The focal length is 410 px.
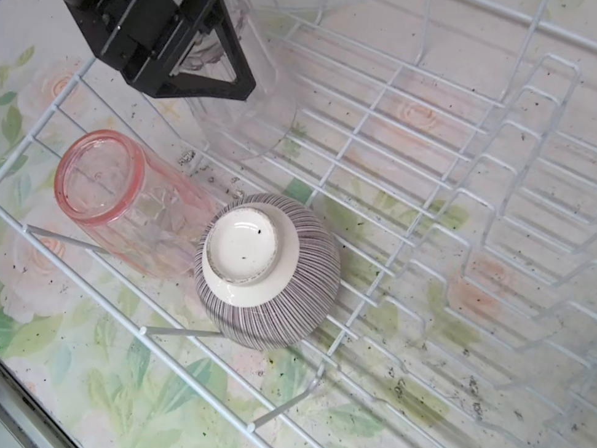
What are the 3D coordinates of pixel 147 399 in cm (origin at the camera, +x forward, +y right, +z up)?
(32.9, -12.5, -13.7)

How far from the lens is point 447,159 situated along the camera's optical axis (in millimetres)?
351

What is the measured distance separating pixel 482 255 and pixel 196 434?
25.8cm

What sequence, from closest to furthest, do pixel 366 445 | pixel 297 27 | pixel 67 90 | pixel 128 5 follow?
pixel 128 5
pixel 366 445
pixel 67 90
pixel 297 27

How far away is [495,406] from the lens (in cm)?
27.3

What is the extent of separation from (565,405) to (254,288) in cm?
22.4

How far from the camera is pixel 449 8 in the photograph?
0.408 meters

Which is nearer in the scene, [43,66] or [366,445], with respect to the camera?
[366,445]

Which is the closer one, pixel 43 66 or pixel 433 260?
pixel 433 260

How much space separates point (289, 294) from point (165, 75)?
0.140 m

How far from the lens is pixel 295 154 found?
0.385 metres

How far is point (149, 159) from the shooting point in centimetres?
28.5

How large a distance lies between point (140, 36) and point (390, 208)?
21.2cm

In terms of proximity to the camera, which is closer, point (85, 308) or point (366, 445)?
point (366, 445)

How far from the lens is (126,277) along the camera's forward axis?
0.376 m

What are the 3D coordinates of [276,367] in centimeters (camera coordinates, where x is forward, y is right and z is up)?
(31.7, -1.7, -10.8)

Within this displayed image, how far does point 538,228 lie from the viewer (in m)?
0.314

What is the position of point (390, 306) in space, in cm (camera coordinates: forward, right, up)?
(31.5, 7.2, -6.2)

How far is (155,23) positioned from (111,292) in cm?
23.4

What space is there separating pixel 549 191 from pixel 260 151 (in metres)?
0.242

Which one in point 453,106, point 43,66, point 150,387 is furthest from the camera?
point 43,66

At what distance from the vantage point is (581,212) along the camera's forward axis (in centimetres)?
31.2

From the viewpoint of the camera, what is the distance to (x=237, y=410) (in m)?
0.311
